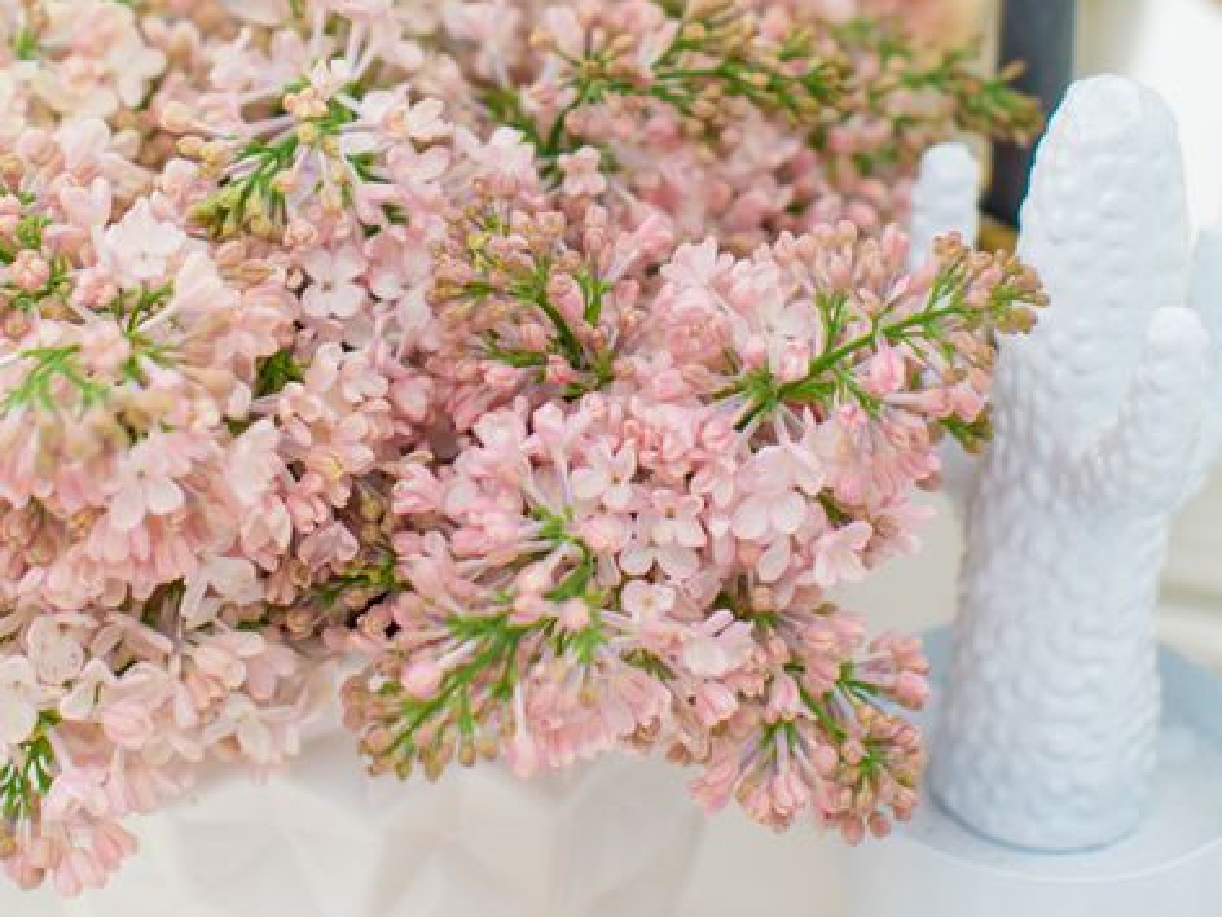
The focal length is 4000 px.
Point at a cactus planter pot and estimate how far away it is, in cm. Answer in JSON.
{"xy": [1073, 700], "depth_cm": 87.2}
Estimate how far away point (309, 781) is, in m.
0.853
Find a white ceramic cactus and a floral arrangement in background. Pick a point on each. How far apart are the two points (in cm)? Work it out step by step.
White ceramic cactus: pixel (1091, 477), depth ≈ 84.6 cm
Floral arrangement in background: pixel (299, 322), depth ≈ 82.6 cm
Offset across the image ≈ 17.0 cm
Depth offset = 84.6 - 82.6 = 2.0 cm
Distance = sqrt(offset across the image^2 + depth offset^2) = sqrt(17.0^2 + 2.0^2) = 17.1 cm
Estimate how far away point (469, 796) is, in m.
0.857
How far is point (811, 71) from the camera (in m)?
0.886
